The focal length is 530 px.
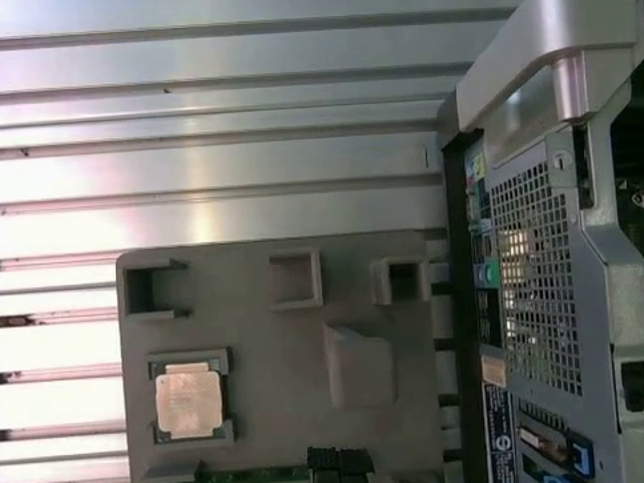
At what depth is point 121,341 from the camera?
1.171 ft

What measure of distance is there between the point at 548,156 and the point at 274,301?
201 millimetres

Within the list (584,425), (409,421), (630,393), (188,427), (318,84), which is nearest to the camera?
(630,393)

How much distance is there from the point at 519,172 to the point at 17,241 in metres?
0.33

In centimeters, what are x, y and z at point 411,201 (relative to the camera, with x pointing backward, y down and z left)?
(-38.2, -2.8, -6.4)

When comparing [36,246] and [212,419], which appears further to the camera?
[36,246]

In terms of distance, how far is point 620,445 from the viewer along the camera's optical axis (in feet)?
0.67

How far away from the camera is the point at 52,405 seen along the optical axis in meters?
0.36

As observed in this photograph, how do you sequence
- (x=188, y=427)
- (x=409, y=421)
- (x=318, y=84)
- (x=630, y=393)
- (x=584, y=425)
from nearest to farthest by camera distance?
(x=630, y=393), (x=584, y=425), (x=188, y=427), (x=409, y=421), (x=318, y=84)

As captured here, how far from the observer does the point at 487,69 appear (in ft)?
0.92

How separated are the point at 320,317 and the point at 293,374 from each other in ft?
0.14

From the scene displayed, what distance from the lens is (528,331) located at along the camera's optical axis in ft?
0.93

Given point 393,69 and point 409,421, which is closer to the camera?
point 409,421

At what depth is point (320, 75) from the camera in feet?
1.27

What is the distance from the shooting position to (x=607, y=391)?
212mm

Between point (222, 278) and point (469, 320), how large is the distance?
0.564 ft

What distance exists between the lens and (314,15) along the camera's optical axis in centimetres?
39.1

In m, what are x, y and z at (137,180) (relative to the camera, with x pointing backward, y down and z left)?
(-0.373, -0.043, 0.131)

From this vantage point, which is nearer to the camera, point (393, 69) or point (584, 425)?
point (584, 425)

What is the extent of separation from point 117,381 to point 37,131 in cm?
18.8

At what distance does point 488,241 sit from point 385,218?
0.253 ft

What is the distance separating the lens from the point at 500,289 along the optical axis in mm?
319

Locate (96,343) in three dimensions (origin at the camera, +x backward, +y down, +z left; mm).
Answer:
(-361, 72, 159)
